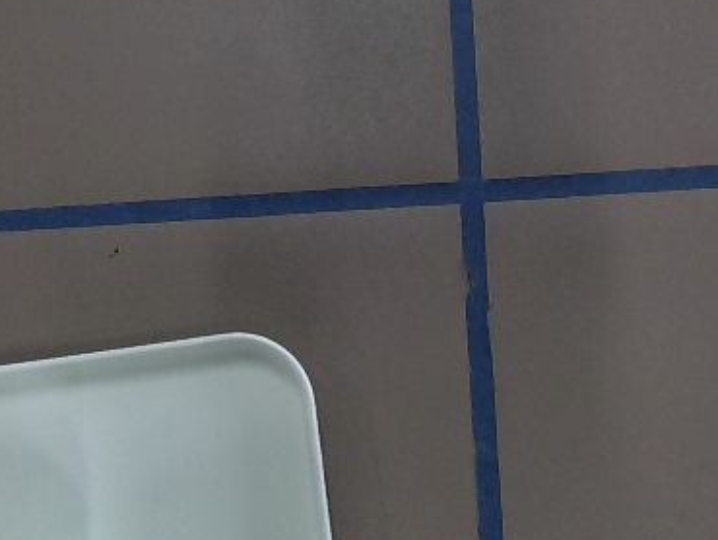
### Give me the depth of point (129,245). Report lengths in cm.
39.9

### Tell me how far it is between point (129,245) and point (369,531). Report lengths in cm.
16.3

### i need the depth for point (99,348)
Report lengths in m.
0.392

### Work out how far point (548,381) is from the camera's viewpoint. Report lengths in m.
0.378

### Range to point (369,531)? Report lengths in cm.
37.1

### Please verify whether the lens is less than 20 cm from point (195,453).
No

